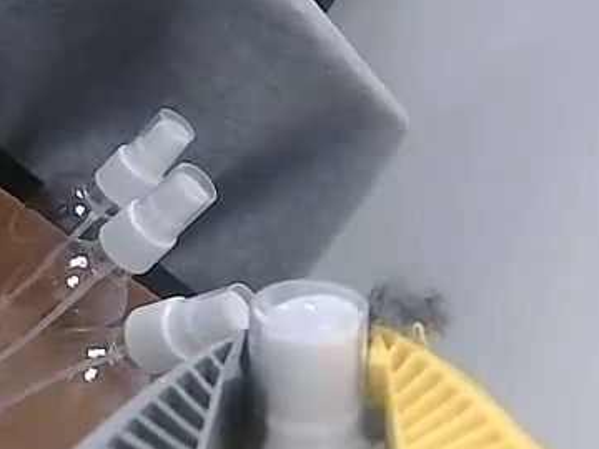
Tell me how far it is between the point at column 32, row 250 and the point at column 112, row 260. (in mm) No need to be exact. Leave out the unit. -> 65
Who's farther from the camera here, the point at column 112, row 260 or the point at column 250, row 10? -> point at column 250, row 10
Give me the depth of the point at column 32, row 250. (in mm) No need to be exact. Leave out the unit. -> 337
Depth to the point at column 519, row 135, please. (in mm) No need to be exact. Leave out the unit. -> 1027
